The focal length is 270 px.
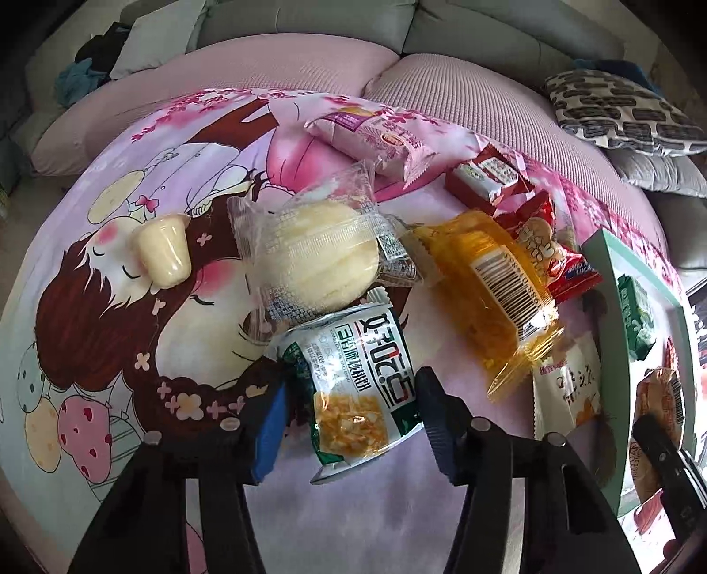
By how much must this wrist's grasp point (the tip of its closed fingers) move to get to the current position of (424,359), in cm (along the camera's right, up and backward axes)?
(3.9, 0.5, -1.1)

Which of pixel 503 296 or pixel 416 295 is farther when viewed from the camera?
pixel 416 295

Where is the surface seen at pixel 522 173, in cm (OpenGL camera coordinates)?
(19.1, 14.7, -23.4)

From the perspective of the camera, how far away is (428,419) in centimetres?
9.5

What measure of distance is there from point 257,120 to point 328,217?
192 mm

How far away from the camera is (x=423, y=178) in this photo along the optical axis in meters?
0.203

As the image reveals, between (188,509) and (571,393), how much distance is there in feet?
0.738

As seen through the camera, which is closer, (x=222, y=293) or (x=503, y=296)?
(x=503, y=296)

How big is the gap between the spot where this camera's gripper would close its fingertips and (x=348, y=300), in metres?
0.036

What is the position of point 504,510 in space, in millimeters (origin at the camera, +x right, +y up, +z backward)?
(35, -47, -41)

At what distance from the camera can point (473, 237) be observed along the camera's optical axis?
0.413 feet

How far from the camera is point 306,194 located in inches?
5.06

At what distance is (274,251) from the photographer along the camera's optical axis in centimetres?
11.6

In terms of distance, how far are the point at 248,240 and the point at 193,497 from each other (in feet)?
0.453

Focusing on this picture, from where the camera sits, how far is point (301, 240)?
0.378 feet

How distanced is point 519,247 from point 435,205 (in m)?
0.086

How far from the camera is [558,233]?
162 millimetres

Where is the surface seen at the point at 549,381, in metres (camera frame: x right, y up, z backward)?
(0.112, -0.044, -0.120)

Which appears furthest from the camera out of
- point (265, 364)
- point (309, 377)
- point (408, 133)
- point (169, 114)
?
point (169, 114)

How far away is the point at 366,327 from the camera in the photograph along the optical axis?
0.374 feet

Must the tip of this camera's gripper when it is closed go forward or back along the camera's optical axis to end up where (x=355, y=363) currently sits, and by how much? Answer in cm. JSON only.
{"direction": "back", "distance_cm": 2.3}

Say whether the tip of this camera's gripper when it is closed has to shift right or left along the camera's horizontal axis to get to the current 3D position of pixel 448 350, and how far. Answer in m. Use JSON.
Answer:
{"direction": "right", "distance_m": 0.054}

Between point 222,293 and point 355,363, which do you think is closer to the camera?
point 355,363

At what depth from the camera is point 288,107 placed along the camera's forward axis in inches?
9.14

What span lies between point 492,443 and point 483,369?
83mm

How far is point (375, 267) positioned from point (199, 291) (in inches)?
4.17

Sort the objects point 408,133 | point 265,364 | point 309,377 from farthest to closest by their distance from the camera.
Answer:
1. point 408,133
2. point 265,364
3. point 309,377
